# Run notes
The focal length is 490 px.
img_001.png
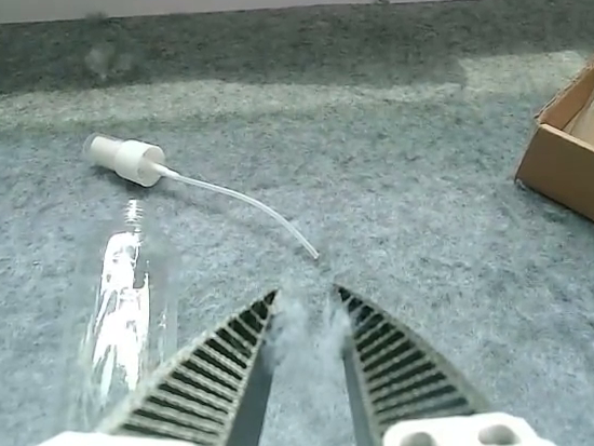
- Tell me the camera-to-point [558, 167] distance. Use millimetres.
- 266 millimetres
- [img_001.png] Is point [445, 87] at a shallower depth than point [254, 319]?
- no
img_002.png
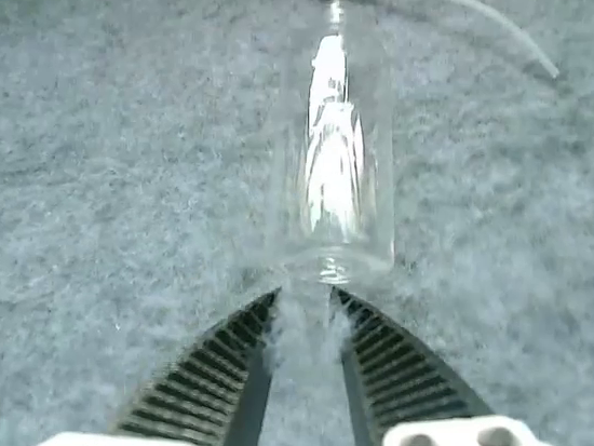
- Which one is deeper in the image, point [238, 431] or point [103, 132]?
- point [103, 132]
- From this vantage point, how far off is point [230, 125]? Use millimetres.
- 210 millimetres
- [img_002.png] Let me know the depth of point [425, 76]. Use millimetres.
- 204 millimetres
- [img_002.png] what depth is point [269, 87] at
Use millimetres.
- 215 millimetres
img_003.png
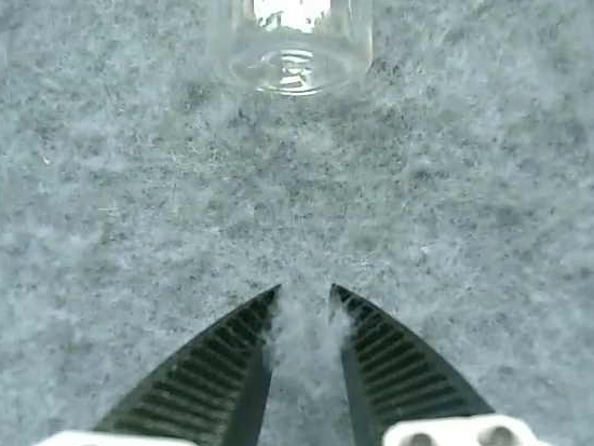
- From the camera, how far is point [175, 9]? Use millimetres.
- 150 millimetres
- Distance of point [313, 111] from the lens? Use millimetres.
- 141 millimetres
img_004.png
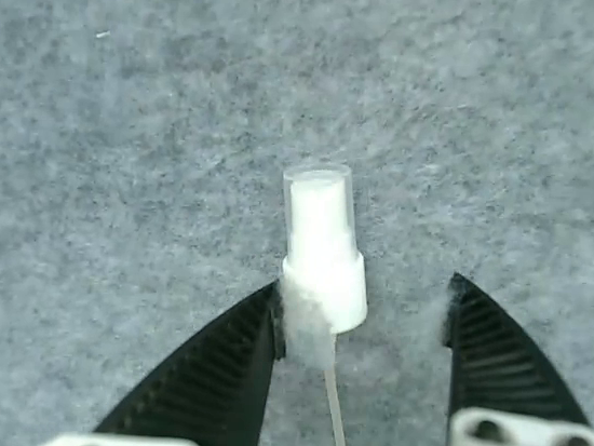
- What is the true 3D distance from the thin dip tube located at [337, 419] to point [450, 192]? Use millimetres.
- 87 millimetres
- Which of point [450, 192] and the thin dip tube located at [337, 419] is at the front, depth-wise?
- point [450, 192]
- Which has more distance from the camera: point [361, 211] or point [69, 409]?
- point [69, 409]
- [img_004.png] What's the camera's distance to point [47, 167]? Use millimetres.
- 138 millimetres
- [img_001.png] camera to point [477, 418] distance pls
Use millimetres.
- 79 millimetres
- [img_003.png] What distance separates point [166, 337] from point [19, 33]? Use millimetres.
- 106 millimetres
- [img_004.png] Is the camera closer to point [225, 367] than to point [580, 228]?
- yes
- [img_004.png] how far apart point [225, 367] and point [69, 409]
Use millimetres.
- 101 millimetres
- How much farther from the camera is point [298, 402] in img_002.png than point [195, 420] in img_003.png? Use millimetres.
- 72 millimetres
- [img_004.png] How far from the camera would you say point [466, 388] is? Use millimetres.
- 86 millimetres
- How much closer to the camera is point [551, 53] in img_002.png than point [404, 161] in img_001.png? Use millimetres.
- 102 millimetres
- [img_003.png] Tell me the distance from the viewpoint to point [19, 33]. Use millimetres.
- 157 millimetres
